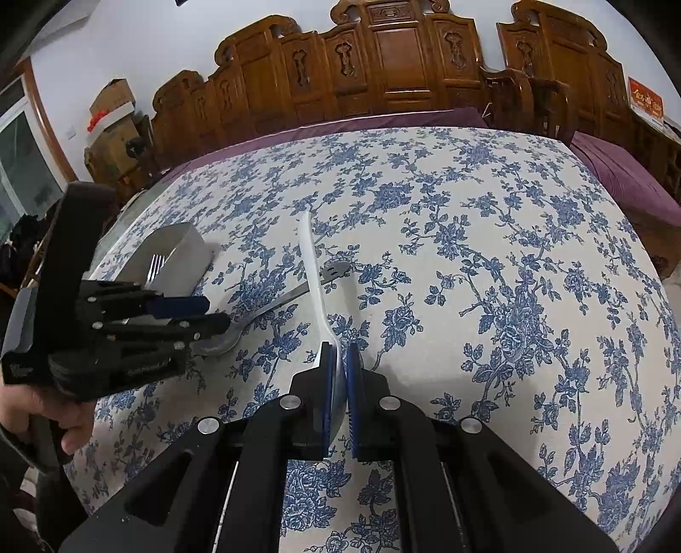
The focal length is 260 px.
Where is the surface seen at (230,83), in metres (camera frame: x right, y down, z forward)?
(-0.602, -1.123, 1.027)

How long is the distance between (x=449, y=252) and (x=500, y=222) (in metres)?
0.078

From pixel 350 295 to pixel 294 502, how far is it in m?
0.166

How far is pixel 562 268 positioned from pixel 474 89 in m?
1.032

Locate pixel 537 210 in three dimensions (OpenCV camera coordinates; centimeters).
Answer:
(23.0, -8.8, 23.0)

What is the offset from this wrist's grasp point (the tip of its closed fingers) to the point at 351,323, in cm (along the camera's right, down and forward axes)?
(0.9, -0.8, 7.3)

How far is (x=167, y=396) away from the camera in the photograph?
0.193 metres

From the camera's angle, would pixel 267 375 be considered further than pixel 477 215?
No

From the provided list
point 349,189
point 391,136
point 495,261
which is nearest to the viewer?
point 495,261

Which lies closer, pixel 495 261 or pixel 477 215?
pixel 495 261

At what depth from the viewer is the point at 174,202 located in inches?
21.17

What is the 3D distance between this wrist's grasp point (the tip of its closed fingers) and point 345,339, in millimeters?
65

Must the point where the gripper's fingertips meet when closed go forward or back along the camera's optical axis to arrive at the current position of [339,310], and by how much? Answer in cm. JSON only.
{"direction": "forward", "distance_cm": 8.3}

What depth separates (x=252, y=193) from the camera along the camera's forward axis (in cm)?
41.1

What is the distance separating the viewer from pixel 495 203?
0.253 meters

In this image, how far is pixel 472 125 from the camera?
68.5cm

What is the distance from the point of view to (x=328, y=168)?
0.397 metres

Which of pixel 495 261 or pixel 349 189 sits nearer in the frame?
pixel 495 261

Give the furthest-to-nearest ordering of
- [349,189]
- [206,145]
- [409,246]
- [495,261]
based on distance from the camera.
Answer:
1. [206,145]
2. [349,189]
3. [409,246]
4. [495,261]

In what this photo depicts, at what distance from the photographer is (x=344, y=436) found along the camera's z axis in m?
0.147

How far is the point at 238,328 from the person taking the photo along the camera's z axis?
222 mm

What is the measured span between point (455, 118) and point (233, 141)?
1172 millimetres

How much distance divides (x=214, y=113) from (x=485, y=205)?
1583mm

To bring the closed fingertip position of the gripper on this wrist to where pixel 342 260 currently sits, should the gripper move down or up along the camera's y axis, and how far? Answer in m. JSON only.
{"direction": "up", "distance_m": 0.062}

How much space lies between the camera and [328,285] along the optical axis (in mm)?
234

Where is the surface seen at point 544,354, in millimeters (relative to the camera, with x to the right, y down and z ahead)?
(147, 48, 141)

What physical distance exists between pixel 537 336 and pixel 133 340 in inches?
10.64
